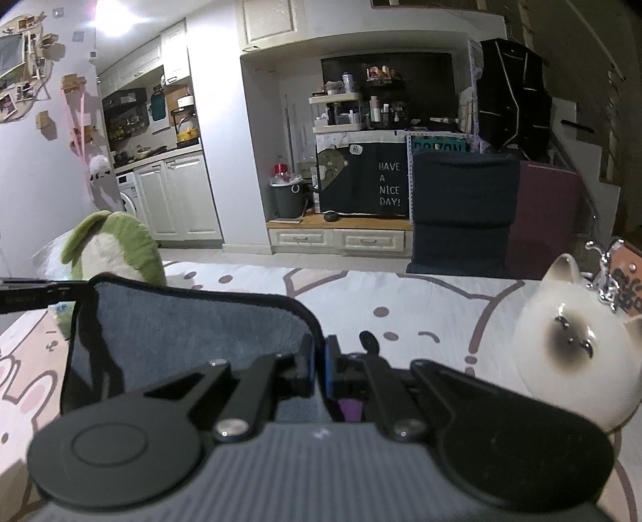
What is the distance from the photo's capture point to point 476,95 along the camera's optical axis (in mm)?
1300

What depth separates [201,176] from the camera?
2134 millimetres

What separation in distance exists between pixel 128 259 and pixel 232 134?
1823mm

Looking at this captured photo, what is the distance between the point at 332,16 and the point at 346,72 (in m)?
0.554

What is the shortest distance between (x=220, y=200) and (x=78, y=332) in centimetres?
214.7

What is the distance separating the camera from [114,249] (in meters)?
0.358

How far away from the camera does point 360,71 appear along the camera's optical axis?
1.707 metres

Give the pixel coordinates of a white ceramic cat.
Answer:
[578, 341]

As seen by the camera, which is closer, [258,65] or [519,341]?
[519,341]

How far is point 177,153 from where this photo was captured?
208.5 centimetres

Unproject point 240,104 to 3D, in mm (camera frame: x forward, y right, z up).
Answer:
(1741, -542, 1145)

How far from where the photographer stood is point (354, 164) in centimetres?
185.9

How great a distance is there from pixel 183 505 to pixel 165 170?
2.686m

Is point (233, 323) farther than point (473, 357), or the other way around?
point (473, 357)

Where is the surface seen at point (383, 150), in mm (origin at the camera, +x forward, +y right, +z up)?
(1745, 398, 775)

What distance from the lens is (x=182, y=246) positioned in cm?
260.5

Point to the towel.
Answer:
[193,333]

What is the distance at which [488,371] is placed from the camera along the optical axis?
261 mm

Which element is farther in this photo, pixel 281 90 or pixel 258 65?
pixel 281 90
